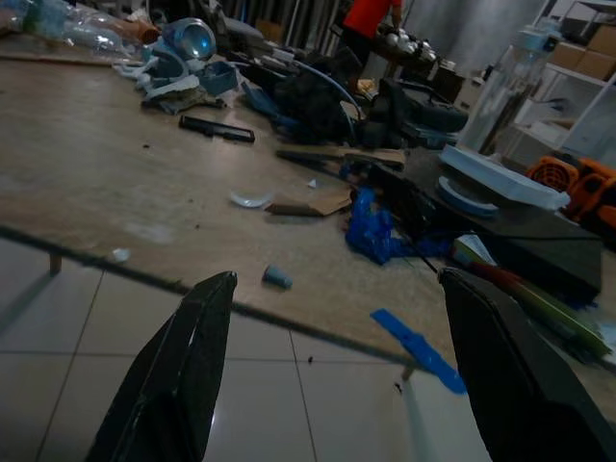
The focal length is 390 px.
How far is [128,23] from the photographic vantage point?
63.2cm

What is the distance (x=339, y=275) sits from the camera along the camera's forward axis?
0.978 feet

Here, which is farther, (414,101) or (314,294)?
(414,101)

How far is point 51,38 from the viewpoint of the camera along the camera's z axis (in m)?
0.499

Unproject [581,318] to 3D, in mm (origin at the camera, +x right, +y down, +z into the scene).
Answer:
(226, 77, 321)

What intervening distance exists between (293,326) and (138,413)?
0.594ft

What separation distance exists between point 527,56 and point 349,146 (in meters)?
0.410

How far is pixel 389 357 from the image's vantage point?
0.246m

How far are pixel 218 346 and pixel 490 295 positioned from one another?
66 millimetres

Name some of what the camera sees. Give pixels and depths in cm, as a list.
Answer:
- blue strip (419, 348): 25.6 cm

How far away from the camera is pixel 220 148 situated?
0.432 meters

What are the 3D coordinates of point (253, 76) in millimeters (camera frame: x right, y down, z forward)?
(-86, -236, 620)

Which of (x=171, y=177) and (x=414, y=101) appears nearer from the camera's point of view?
(x=171, y=177)

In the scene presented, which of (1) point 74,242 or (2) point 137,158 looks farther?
(2) point 137,158

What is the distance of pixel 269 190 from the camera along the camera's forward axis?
0.383 metres

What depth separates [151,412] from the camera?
0.065m

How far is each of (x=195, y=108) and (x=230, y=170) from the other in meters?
0.174

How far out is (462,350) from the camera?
0.320 ft
